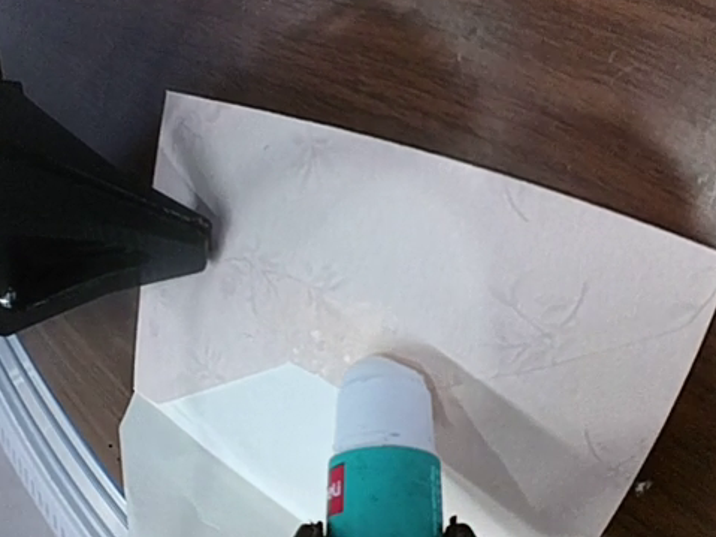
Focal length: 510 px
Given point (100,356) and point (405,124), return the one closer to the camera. Point (405,124).
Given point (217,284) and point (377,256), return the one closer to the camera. Point (377,256).
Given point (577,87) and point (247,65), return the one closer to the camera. Point (577,87).
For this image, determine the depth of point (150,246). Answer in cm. 12.9 cm.
